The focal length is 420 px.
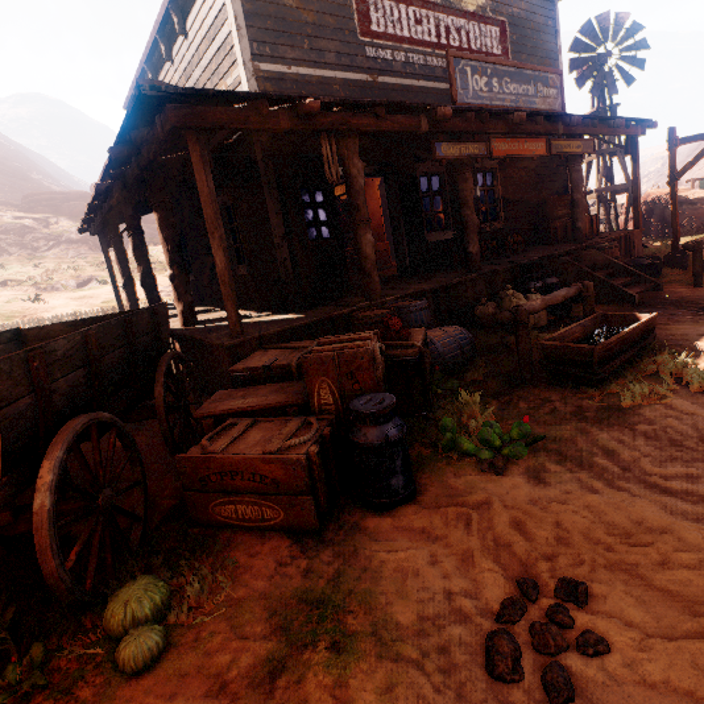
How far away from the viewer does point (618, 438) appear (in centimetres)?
352

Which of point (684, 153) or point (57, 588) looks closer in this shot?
point (57, 588)

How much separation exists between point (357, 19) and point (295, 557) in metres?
9.19

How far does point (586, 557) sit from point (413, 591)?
38.8 inches

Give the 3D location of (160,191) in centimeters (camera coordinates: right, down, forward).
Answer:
(-306, -256, 660)

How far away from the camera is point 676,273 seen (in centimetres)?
942

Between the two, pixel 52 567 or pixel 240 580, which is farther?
pixel 240 580

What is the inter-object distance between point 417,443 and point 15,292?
32.6 metres

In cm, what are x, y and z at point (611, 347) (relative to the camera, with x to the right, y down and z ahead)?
(271, -6, 439)

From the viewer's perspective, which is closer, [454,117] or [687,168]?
[454,117]

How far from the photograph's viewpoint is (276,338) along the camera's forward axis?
5.49 metres

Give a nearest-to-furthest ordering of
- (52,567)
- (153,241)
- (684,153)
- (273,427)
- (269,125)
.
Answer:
(52,567) → (273,427) → (269,125) → (153,241) → (684,153)

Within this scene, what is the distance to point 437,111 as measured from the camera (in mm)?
6198

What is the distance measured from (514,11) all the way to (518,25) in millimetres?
349

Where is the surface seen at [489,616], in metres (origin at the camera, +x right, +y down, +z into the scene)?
(0.70, 1.33, 2.21)

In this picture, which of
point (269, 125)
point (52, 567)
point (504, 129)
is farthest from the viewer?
point (504, 129)

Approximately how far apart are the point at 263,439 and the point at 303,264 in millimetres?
3996

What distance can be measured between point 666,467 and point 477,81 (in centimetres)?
679

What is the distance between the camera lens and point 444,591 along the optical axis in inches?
94.0

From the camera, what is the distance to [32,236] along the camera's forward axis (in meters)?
38.3

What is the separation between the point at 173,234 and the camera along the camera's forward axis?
6797 millimetres

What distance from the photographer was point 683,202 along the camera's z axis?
53.6 feet

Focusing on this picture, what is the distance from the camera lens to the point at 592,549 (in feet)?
8.12
